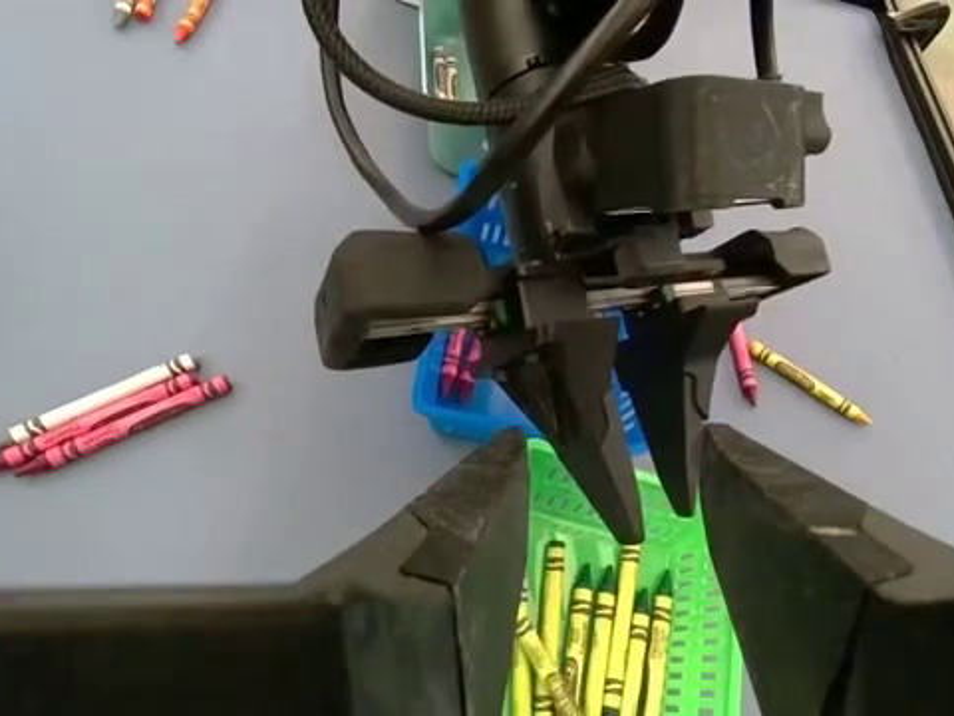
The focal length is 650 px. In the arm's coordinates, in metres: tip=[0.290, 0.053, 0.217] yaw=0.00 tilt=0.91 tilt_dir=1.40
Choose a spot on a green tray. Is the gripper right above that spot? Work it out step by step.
Green tray: pixel (706, 667)
Going straight down, the gripper lands at: (467, 634)
Offset right in the image ~ 0.100 m
Offset up in the image ~ -0.015 m
Image right, in the arm's axes = (cos(yaw), sin(yaw)) = (cos(0.00), sin(0.00)) = (1.000, 0.000)
Image up, in the arm's axes = (-sin(yaw), cos(yaw)) = (0.000, 1.000)
Move = offset right * image right + offset up * image up = 0.100 * (1.000, 0.000) + (-0.015) * (0.000, 1.000) = (0.100, -0.015) m
Target = tip + move = (0.290, 0.053) + (0.100, -0.015) = (0.390, 0.038) m
Distance to move = sqrt(0.100**2 + (-0.015)**2) = 0.101 m
Lined up (within 0.02 m)? 0.101 >= 0.02, so no
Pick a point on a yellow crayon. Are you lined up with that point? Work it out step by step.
Yellow crayon: pixel (786, 368)
Going straight down, the gripper lands at: (467, 634)
Offset right in the image ~ 0.190 m
Offset up in the image ~ 0.161 m
Image right, in the arm's axes = (cos(yaw), sin(yaw)) = (cos(0.00), sin(0.00)) = (1.000, 0.000)
Image up, in the arm's axes = (-sin(yaw), cos(yaw)) = (0.000, 1.000)
Move = offset right * image right + offset up * image up = 0.190 * (1.000, 0.000) + 0.161 * (0.000, 1.000) = (0.190, 0.161) m
Target = tip + move = (0.290, 0.053) + (0.190, 0.161) = (0.480, 0.214) m
Distance to move = sqrt(0.190**2 + 0.161**2) = 0.249 m
Lined up (within 0.02 m)? 0.249 >= 0.02, so no
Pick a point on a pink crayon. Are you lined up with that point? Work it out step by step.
Pink crayon: pixel (92, 440)
Going straight down, the gripper lands at: (467, 634)
Offset right in the image ~ -0.176 m
Offset up in the image ~ 0.072 m
Image right, in the arm's axes = (cos(yaw), sin(yaw)) = (cos(0.00), sin(0.00)) = (1.000, 0.000)
Image up, in the arm's axes = (-sin(yaw), cos(yaw)) = (0.000, 1.000)
Move = offset right * image right + offset up * image up = -0.176 * (1.000, 0.000) + 0.072 * (0.000, 1.000) = (-0.176, 0.072) m
Target = tip + move = (0.290, 0.053) + (-0.176, 0.072) = (0.114, 0.125) m
Distance to move = sqrt((-0.176)**2 + 0.072**2) = 0.190 m
Lined up (within 0.02 m)? 0.190 >= 0.02, so no
